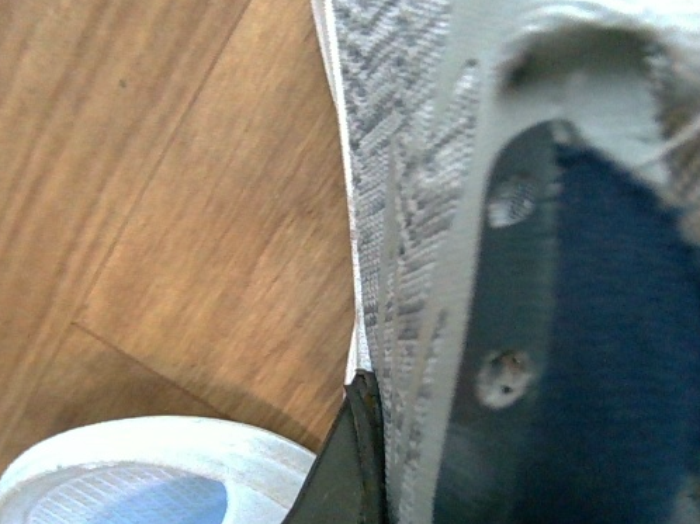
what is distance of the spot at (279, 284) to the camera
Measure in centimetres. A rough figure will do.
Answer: 15
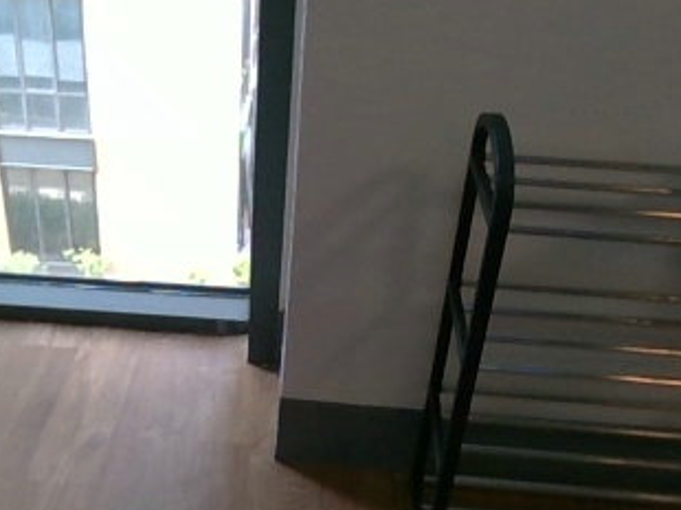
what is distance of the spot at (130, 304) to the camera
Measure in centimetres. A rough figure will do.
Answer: 144
